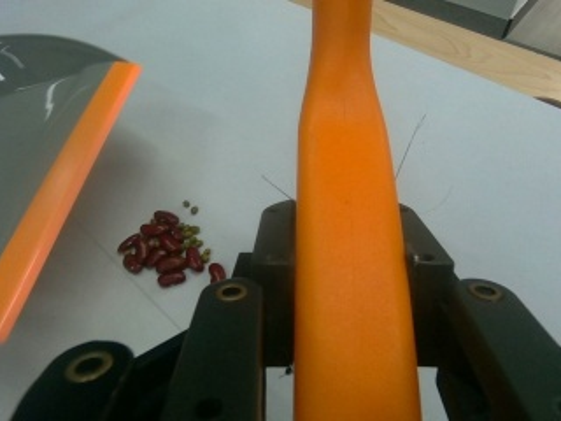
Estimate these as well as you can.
<question>Which sits in front relative to the camera, point (430, 186) or point (367, 69)?</question>
<answer>point (367, 69)</answer>
<question>Point (32, 318) to point (179, 304), how far? A rough figure will do. Say it as you would aloud.</question>
<answer>eight centimetres</answer>
<question>Compute the depth of the beans at pixel (167, 251) in camera coordinates. A rough figure will do. Say it as you would aloud. Write not visible for anything that's not in the picture.</question>
<answer>twenty-two centimetres</answer>
